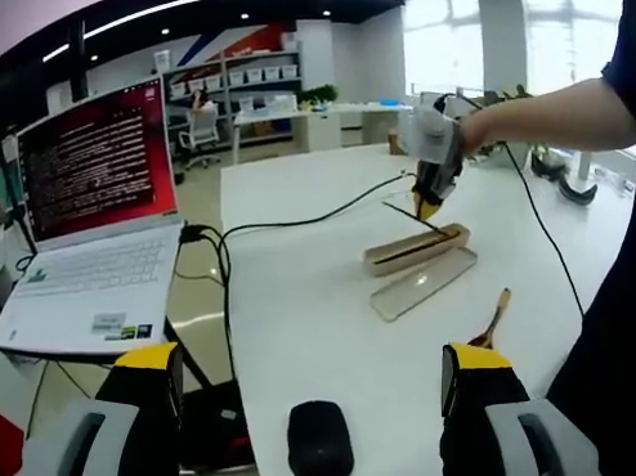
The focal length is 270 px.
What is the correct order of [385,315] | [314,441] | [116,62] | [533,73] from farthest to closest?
1. [116,62]
2. [533,73]
3. [385,315]
4. [314,441]

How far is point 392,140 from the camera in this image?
107.3 centimetres

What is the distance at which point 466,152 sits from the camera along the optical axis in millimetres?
334

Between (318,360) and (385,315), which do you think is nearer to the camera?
(318,360)

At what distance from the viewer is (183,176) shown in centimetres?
373.7

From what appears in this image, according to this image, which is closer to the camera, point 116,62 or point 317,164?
point 317,164

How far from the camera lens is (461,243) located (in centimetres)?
50.1

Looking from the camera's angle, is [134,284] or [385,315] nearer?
[134,284]

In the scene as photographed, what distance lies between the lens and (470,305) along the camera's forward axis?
0.368 metres

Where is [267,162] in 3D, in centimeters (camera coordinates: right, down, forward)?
(-21.6, -31.6, 110.7)

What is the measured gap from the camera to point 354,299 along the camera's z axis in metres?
0.413

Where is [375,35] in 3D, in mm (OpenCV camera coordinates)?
(1113, -3962, 4177)

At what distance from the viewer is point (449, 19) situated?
244.7 cm

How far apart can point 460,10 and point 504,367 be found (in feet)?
13.311

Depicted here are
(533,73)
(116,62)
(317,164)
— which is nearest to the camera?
(317,164)

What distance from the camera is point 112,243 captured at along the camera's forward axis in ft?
1.177

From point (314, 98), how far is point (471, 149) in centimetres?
331.8

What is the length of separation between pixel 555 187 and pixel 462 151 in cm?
84.7

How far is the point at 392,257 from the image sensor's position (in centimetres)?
47.3

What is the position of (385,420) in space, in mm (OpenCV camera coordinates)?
(72, 200, 243)

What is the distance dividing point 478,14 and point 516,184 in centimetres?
301.2

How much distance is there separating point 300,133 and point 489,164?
262.6cm

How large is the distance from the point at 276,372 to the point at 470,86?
3673 mm
